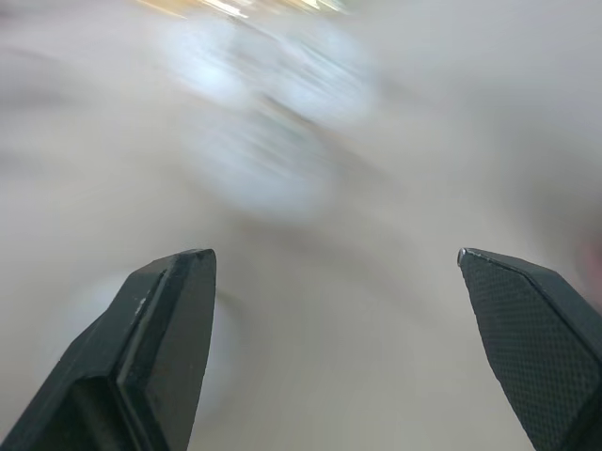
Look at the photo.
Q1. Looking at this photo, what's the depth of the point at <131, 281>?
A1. 7.2 cm

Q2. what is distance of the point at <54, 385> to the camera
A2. 5.6 cm

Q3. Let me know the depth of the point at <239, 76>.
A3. 27.2 cm

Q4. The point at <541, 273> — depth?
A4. 7.2 cm

